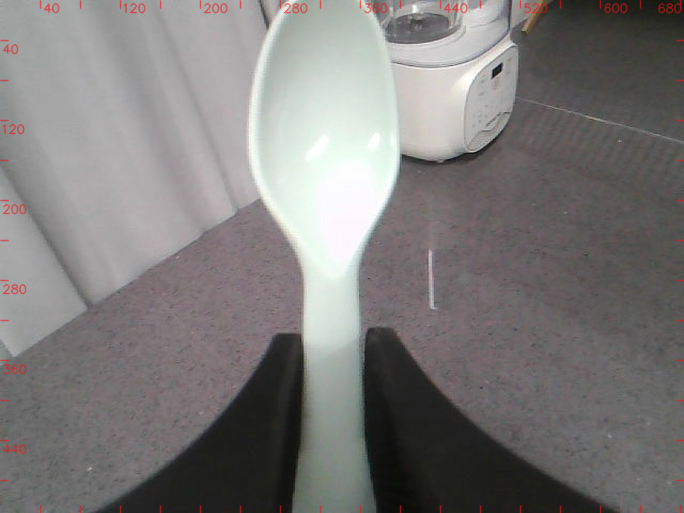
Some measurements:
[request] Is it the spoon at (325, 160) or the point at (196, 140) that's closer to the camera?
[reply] The nearer one is the spoon at (325, 160).
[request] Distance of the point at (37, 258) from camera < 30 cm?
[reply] No.
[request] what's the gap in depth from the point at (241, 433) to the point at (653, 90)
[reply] About 79.5 cm further away.
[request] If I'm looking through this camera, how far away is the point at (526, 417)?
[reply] The depth is 48.7 cm.
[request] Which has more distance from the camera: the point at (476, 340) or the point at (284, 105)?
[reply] I think the point at (476, 340).
